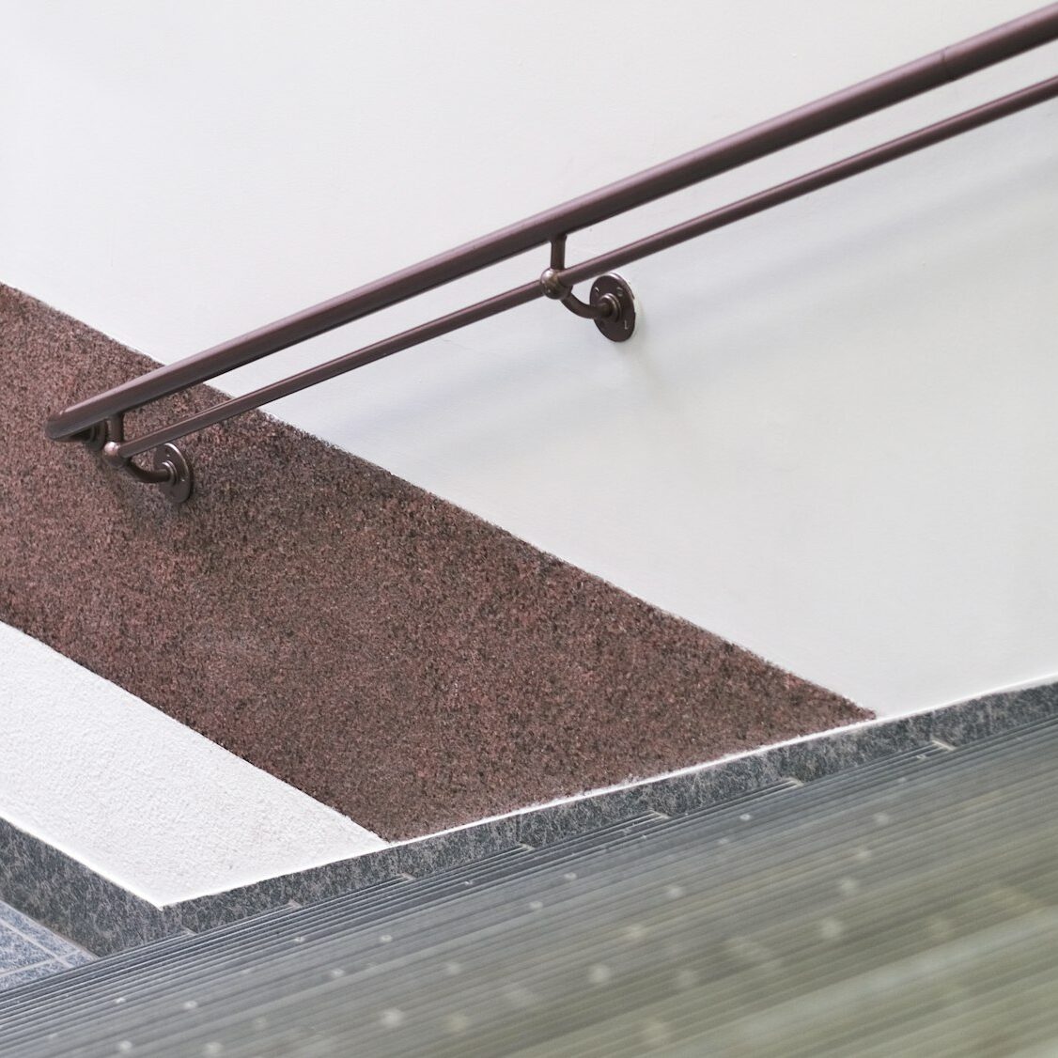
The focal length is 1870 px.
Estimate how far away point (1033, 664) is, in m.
1.89
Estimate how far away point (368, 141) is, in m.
2.19
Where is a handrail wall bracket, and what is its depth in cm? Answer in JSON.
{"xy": [600, 299], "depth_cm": 204.7}
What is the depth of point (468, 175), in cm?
213.0
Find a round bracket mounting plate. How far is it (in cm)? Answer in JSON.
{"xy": [624, 303], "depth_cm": 204.5}
